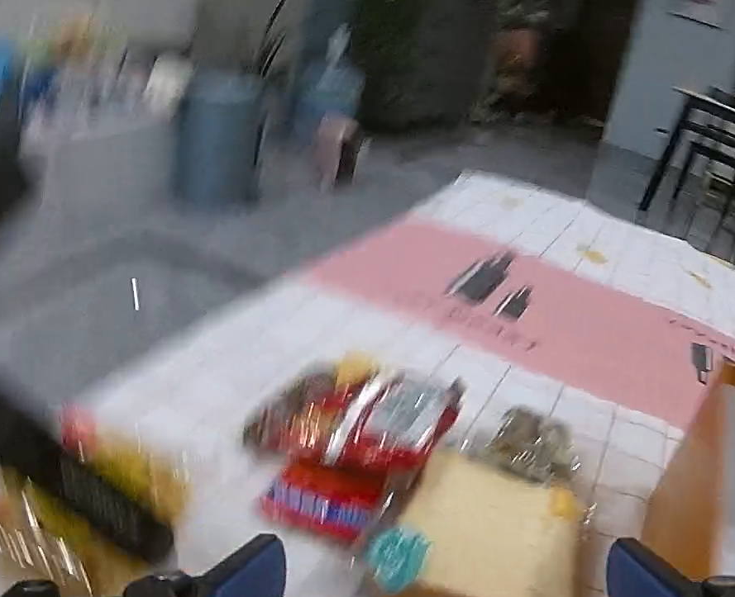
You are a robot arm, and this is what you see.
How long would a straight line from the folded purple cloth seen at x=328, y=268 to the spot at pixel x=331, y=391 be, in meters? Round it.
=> folded purple cloth not visible
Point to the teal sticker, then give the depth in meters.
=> x=398, y=559, 0.27 m
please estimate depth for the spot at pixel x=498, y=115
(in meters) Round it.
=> roughly 4.80 m
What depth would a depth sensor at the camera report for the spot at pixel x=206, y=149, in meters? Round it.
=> roughly 1.79 m
